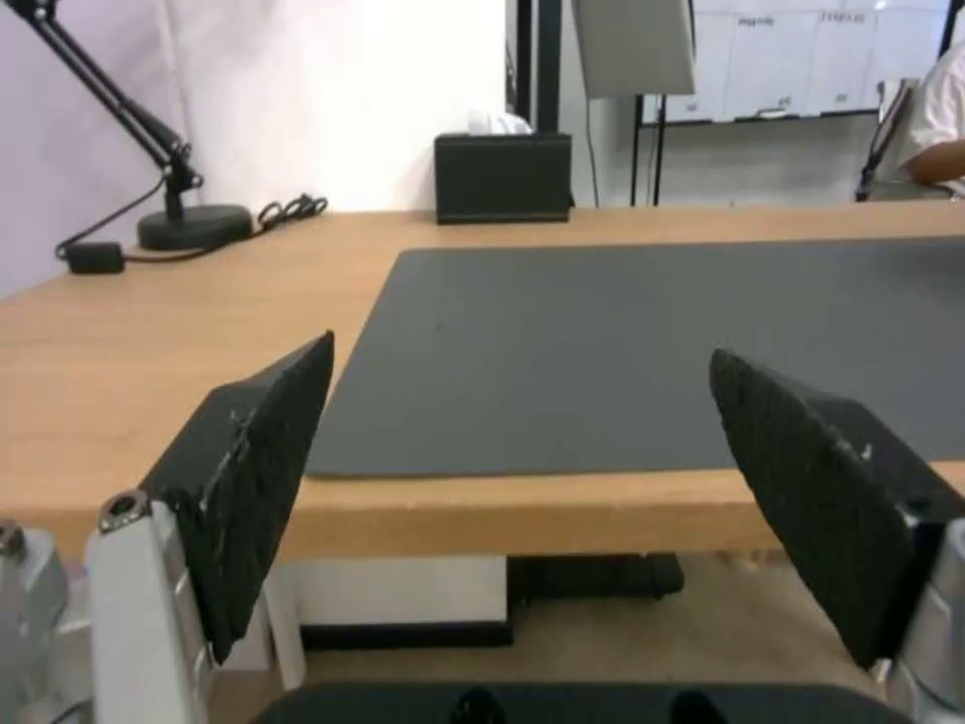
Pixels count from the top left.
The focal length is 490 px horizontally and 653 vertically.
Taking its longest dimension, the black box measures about 20 centimeters.
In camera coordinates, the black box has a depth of 73 centimeters.
